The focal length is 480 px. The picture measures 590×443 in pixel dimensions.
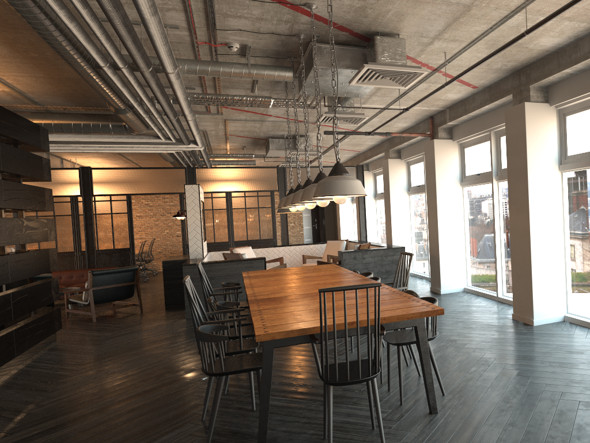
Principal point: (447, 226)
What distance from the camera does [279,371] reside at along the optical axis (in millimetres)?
4497

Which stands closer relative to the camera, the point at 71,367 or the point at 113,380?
the point at 113,380

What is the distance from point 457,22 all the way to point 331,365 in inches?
121

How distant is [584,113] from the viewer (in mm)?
5572

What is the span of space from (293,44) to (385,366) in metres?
3.20

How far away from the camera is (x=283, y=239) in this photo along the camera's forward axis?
1179 centimetres

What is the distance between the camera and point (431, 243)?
8568 mm

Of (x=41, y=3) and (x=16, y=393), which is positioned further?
(x=16, y=393)

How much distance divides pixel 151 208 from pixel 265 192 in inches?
190

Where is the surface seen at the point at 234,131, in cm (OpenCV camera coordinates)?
(-396, -176, 893)

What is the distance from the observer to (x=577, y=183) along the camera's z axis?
18.8ft

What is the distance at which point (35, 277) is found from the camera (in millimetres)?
5711

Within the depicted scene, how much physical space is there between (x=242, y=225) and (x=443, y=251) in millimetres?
6636

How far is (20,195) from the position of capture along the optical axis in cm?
530

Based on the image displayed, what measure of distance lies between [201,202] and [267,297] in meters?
5.54

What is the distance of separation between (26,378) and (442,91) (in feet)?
18.4

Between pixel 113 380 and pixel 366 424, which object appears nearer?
pixel 366 424

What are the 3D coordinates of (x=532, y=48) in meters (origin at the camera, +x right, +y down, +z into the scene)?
(0.90, -1.88, 5.07)

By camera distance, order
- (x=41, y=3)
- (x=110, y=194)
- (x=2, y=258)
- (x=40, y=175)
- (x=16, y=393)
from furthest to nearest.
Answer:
(x=110, y=194), (x=40, y=175), (x=2, y=258), (x=16, y=393), (x=41, y=3)

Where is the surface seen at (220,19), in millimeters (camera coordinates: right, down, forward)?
(-1885, -1710, 3974)

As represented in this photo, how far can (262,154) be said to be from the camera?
12128 millimetres

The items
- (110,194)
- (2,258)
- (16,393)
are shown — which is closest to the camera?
(16,393)

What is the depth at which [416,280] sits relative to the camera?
1011 cm
